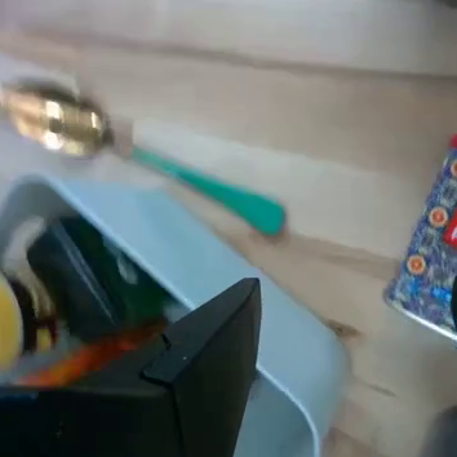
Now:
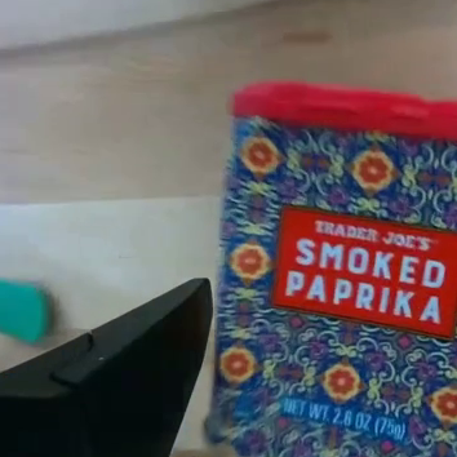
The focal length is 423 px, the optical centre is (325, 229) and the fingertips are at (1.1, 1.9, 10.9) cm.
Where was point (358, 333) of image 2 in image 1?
out of view
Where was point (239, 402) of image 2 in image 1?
[411, 283]
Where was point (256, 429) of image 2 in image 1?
[416, 298]
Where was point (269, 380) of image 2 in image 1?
[430, 276]
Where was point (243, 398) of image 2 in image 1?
[414, 281]
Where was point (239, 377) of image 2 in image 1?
[416, 271]
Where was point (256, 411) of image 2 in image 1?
[418, 289]
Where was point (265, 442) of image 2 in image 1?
[418, 306]
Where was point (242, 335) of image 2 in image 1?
[423, 251]
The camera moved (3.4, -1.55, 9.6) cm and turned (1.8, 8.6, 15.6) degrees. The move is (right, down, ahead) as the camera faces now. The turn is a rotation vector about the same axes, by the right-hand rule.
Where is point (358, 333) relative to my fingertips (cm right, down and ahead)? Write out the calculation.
In image 1: out of view, so can't triangulate
Depth by eye ≈ 8.6 cm
Right of the camera = (x - centre x) × depth / focal length = (358 - 325) × 8.6 / 423 = 0.7 cm
Down from the camera = (y - centre y) × depth / focal length = (333 - 229) × 8.6 / 423 = 2.1 cm
From the fingertips = (right, down, depth) - fingertips = (0.7, 2.1, 8.6) - (1.1, 1.9, 10.9) = (-0.4, 0.2, -2.3) cm
Between the fingers? yes
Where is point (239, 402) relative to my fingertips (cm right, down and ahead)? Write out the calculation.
In image 1: (411, 283)
Lens distortion: small
Corrected for the turn = (411, 283) rotated by (-1.8, -8.6, -15.6) degrees = (360, 279)
Parallax in y = 279 - 402 = -123 px
Pixels from centre = 279 - 229 = 50 px
Depth = (focal length × move down - pixels from centre × move ahead) / parallax = (423 × (-1.55) - 50 × 9.6) / (-123) = (-655.65 - 480) / (-123) = -1135.65 / (-123) = 9.2 cm
Right of the camera = (x - centre x) × depth / focal length = (239 - 325) × 9.2 / 423 = -1.9 cm
Down from the camera = (y - centre y) × depth / focal length = (402 - 229) × 9.2 / 423 = 3.8 cm
From the fingertips = (right, down, depth) - fingertips = (-1.9, 3.8, 9.2) - (1.1, 1.9, 10.9) = (-3.0, 1.9, -1.7) cm
Between the fingers? maybe
